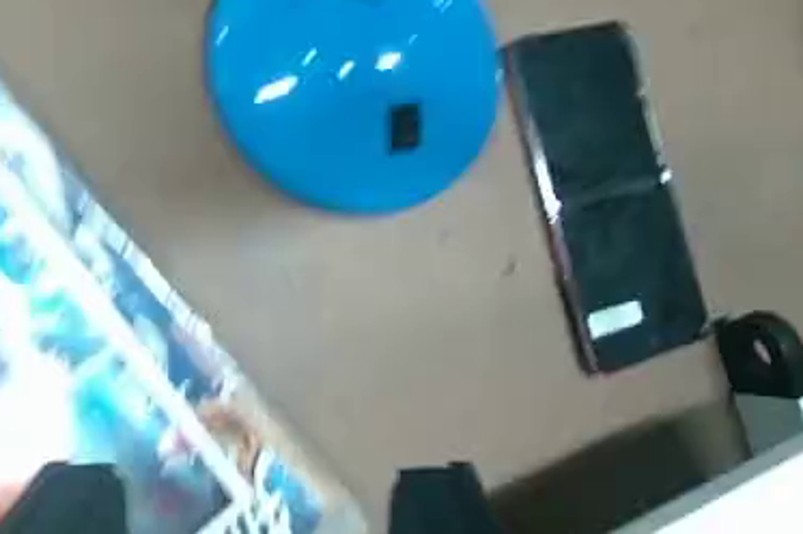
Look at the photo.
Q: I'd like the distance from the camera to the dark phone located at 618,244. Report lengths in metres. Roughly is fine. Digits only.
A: 0.42
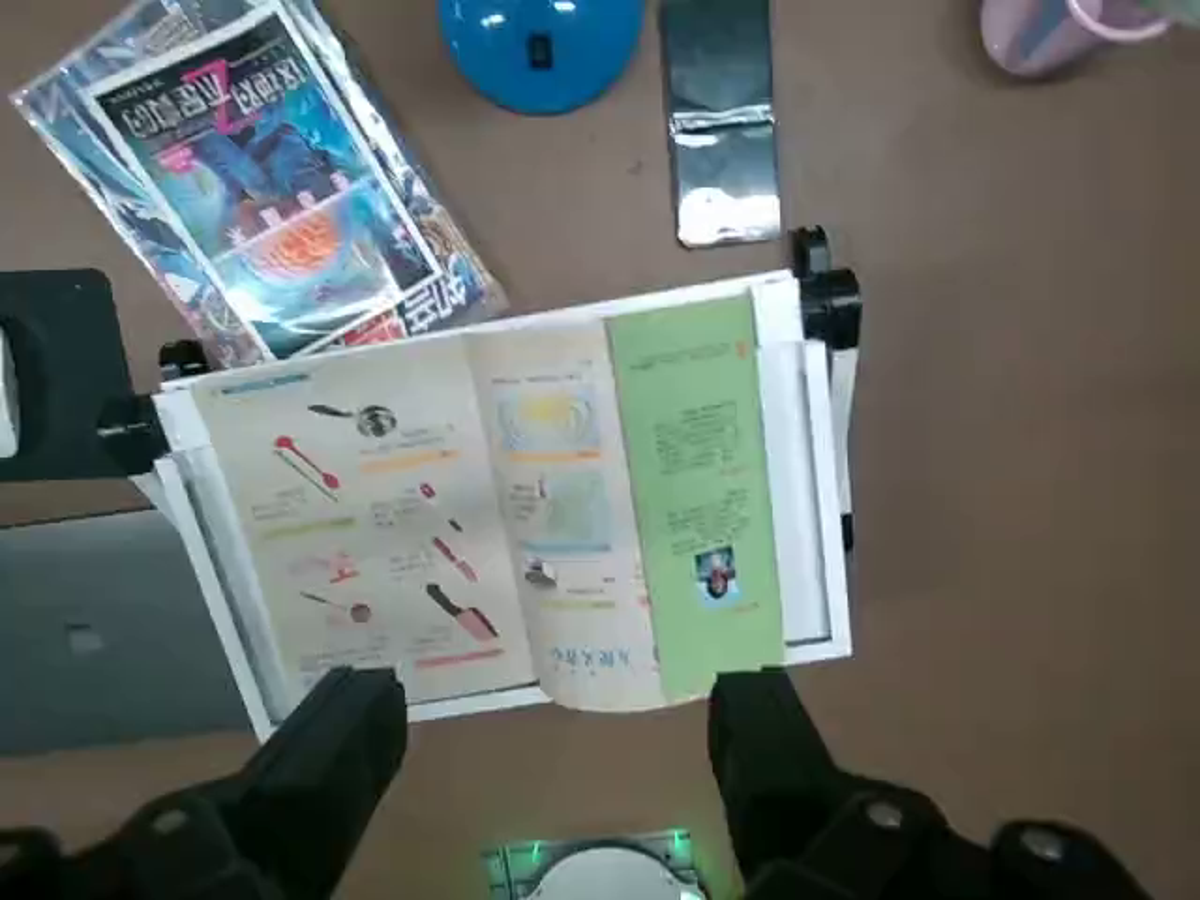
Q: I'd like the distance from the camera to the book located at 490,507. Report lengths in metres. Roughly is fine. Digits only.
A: 0.46
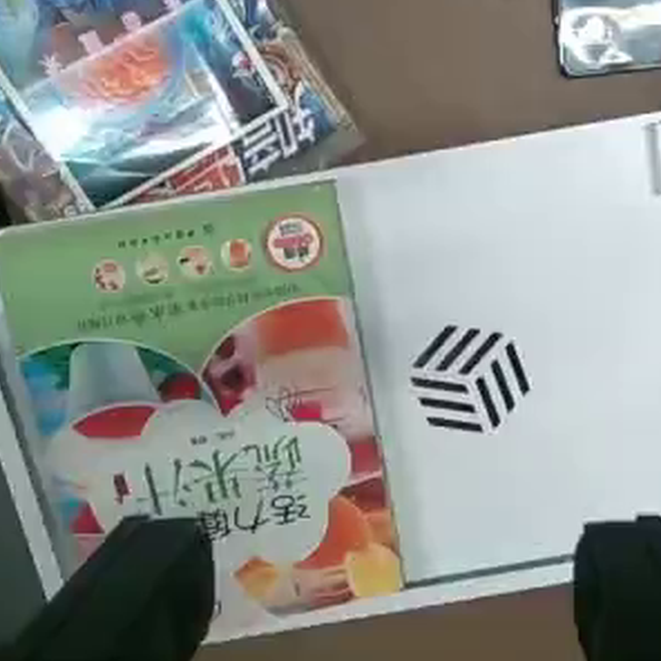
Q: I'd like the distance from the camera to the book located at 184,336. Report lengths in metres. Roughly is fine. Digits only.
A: 0.45
